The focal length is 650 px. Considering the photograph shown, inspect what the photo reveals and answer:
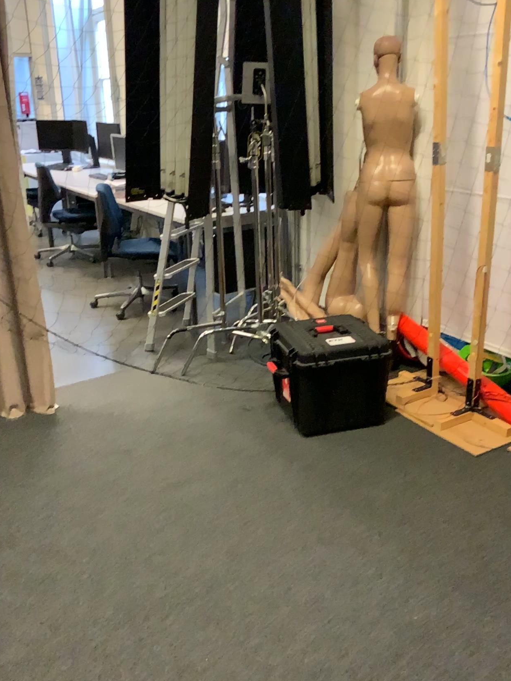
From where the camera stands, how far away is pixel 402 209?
136 inches

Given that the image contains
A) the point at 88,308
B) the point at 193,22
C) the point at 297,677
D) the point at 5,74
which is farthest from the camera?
the point at 88,308

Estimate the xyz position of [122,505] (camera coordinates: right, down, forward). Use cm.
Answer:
(-51, 64, 255)

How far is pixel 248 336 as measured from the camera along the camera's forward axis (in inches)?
165

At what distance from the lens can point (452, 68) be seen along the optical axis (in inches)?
127

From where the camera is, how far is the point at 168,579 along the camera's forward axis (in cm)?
216

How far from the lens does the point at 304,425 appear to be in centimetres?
299

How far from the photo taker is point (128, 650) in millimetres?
1897

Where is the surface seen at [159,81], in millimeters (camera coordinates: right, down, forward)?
(-500, -1354, 3356)

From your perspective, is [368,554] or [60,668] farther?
[368,554]

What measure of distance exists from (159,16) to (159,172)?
0.79m

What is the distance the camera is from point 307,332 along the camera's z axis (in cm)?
312

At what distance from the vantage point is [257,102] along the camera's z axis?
388 cm

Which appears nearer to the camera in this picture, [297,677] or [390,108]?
[297,677]

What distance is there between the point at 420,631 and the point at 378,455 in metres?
0.98

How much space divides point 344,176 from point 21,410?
236cm

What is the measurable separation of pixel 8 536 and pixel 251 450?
1.05 m

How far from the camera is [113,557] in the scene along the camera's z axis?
2263 millimetres

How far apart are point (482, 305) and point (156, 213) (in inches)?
73.0

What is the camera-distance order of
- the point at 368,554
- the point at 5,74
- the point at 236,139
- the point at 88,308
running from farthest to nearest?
the point at 88,308 → the point at 236,139 → the point at 5,74 → the point at 368,554

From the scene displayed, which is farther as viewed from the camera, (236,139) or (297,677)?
(236,139)

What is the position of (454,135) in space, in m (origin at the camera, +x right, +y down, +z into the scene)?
(0.99, -1.01, 3.20)

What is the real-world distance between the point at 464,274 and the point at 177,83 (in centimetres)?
177
